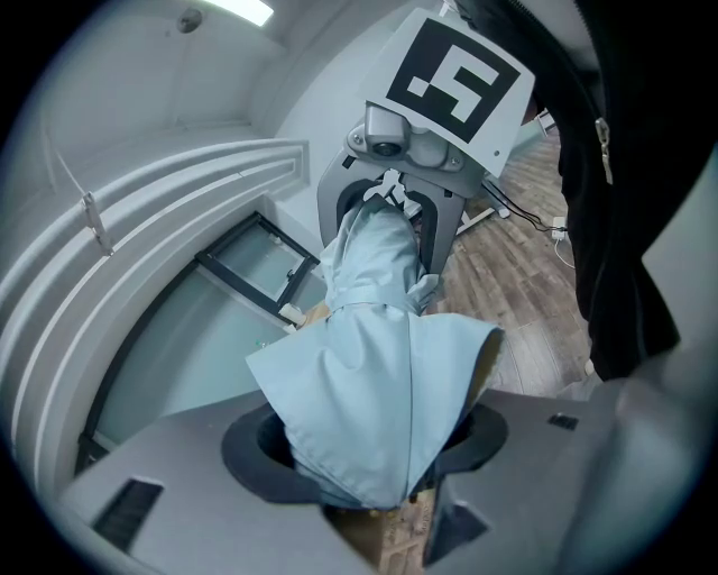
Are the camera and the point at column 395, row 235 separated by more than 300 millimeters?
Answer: no
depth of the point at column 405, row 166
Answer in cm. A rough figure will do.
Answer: 10 centimeters
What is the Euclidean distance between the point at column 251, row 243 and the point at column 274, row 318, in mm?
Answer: 888 millimeters
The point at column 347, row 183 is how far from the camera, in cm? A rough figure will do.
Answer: 12 centimeters
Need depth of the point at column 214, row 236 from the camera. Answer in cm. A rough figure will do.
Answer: 122 centimeters
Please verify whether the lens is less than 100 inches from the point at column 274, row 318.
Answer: yes
